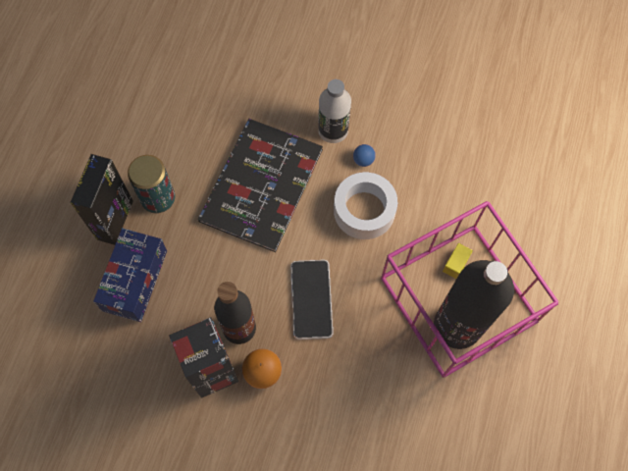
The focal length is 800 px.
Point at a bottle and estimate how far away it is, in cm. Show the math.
Location: (474, 303)
Edge pixels: (452, 285), (493, 321)
Size in pixels = √((493 - 452)² + (321 - 285)²) = 55 px
Physical size ≈ 8.3 cm
Depth = focal length × physical size / size in pixels = 800 × 8.3 / 55 = 120.7 cm
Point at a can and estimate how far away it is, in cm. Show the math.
Location: (151, 183)
Edge pixels: (136, 191), (168, 175)
Size in pixels = √((168 - 136)² + (191 - 175)²) = 36 px
Physical size ≈ 6.3 cm
Depth = focal length × physical size / size in pixels = 800 × 6.3 / 36 = 140.0 cm
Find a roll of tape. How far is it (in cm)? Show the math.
Location: (369, 186)
Edge pixels: (365, 173), (365, 238)
Size in pixels = 238 - 173 = 65 px
Physical size ≈ 12.2 cm
Depth = focal length × physical size / size in pixels = 800 × 12.2 / 65 = 150.2 cm
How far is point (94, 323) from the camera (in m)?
1.423
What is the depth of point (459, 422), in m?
1.367
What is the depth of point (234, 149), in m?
1.530
